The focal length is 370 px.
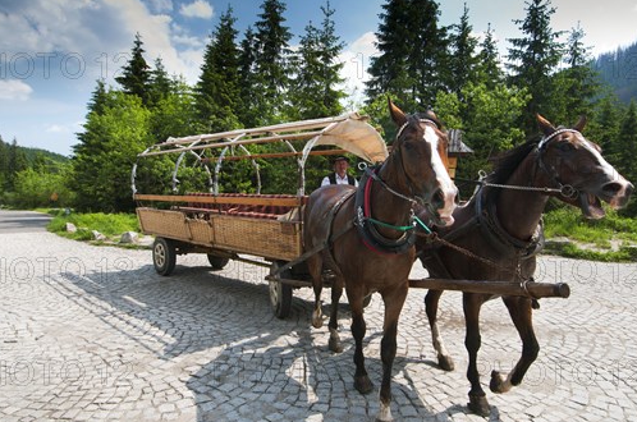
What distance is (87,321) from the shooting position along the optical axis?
570cm

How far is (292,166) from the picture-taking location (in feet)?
57.2

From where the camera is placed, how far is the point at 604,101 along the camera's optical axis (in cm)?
2688

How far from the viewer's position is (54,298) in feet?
22.8

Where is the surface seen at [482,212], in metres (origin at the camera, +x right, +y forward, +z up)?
(1.45, 3.16, -0.02)

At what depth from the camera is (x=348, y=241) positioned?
11.0 ft

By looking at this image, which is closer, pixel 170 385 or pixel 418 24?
pixel 170 385

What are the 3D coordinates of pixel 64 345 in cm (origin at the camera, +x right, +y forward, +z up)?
(-317, 484, -169)

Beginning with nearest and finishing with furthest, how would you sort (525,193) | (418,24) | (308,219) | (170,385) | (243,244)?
1. (525,193)
2. (170,385)
3. (308,219)
4. (243,244)
5. (418,24)

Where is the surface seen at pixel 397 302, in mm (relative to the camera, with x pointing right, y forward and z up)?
(685, 3168, -790)

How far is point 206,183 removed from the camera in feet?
48.1

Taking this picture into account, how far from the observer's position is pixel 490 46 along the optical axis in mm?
24700

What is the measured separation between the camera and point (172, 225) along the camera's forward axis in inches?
293

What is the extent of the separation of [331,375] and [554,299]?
4.75 m

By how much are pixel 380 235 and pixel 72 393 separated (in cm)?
335

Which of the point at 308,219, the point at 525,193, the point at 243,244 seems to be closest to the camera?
the point at 525,193

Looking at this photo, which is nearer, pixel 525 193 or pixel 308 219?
pixel 525 193

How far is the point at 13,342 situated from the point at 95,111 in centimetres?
2616

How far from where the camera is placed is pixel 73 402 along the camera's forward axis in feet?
11.7

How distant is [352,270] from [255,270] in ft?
19.3

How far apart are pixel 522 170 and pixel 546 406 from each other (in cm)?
217

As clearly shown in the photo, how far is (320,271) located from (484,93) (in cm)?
1844

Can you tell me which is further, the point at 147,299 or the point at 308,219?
the point at 147,299
